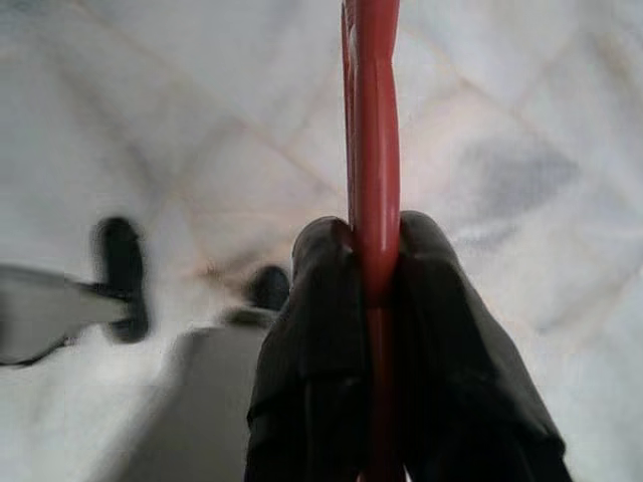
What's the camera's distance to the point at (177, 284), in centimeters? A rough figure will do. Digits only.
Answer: 63
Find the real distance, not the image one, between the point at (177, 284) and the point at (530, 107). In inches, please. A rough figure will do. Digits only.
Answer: 24
